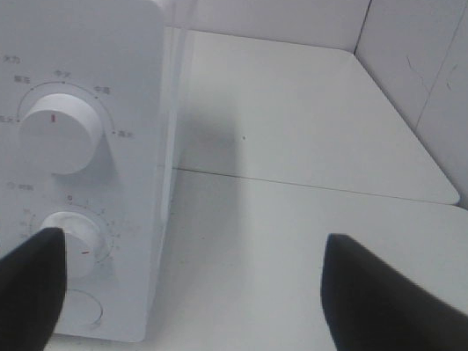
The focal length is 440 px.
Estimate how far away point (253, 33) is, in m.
0.946
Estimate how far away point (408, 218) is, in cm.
48.3
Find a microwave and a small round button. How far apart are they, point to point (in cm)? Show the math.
Microwave: pixel (54, 53), depth ≈ 20.2 cm
Small round button: pixel (61, 129), depth ≈ 20.5 cm
Difference in the image plane ≈ 3.5 cm
Depth difference = 20.5 − 20.2 = 0.3 cm
Distance = √(difference in the image plane² + depth difference²) = √(3.5² + 0.3²) = 3.5 cm
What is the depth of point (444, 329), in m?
0.076
